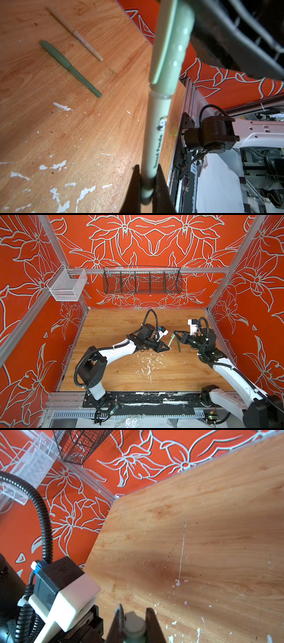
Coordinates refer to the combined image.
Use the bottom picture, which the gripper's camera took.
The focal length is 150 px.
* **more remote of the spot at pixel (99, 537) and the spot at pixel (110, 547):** The spot at pixel (99, 537).
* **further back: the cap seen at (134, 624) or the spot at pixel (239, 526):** The spot at pixel (239, 526).
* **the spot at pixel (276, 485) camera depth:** 31.3 cm.
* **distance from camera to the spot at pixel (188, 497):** 47.1 cm.
